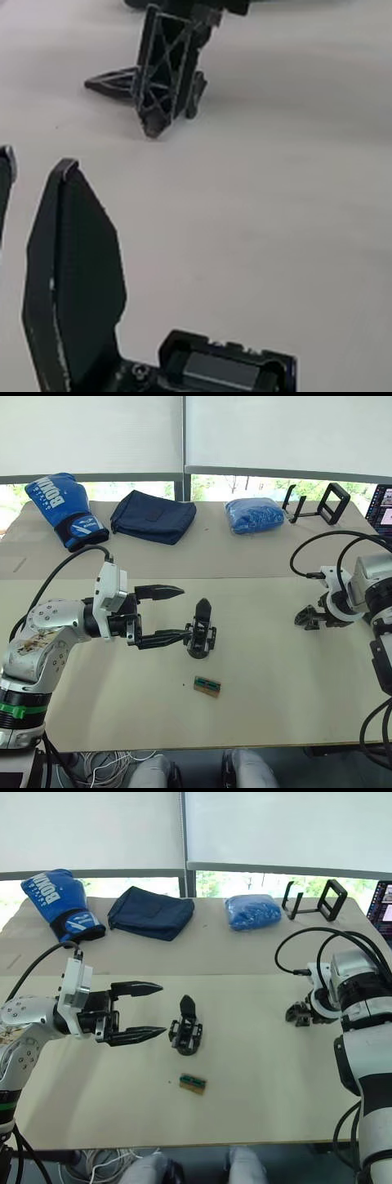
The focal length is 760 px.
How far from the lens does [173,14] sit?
0.383m

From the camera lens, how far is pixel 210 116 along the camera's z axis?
0.417m

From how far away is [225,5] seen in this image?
38.9cm

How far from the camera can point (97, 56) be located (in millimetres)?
484

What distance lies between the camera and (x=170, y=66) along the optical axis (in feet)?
1.304

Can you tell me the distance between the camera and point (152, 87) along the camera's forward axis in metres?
0.400

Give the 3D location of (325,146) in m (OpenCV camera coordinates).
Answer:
(0.067, -0.026, 0.388)

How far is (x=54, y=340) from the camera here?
0.531 ft

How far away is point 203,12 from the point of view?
38.6cm

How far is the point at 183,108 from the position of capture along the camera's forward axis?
415 millimetres
